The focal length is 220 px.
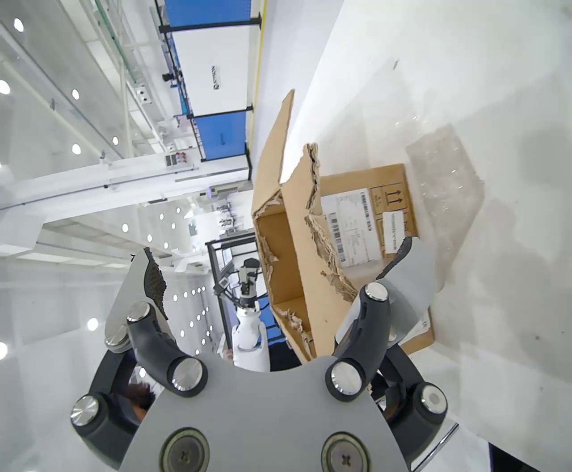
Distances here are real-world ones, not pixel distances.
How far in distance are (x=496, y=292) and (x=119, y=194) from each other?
15.400 feet

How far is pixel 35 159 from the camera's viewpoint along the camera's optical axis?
10.493ft

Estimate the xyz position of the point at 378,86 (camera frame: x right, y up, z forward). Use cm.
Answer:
(13.7, 18.7, 26.7)

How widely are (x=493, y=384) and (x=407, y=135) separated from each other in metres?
0.282

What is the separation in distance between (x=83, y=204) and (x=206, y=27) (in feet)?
10.840

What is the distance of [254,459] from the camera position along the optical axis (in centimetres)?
4.4

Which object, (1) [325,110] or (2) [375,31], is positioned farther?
(1) [325,110]

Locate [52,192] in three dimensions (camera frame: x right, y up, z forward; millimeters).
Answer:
(-3509, 580, 3279)

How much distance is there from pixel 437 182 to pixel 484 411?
254mm

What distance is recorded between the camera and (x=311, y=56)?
161.7cm

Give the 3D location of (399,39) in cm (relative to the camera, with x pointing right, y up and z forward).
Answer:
(14.1, 21.2, 22.0)

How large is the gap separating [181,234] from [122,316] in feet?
21.401

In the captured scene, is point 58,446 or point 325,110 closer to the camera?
point 325,110

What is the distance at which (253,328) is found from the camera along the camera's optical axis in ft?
2.206

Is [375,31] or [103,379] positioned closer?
[103,379]

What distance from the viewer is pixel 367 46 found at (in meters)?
0.266

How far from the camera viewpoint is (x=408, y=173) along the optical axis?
0.255 metres

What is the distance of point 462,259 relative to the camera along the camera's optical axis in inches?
8.19

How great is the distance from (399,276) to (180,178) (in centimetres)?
461.1

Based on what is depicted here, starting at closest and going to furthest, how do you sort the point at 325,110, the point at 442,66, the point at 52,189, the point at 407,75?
the point at 442,66, the point at 407,75, the point at 325,110, the point at 52,189

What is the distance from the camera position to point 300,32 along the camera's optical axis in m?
1.679

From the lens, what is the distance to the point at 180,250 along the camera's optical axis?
238.64 inches

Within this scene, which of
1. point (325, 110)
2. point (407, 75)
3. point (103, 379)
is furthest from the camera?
point (325, 110)
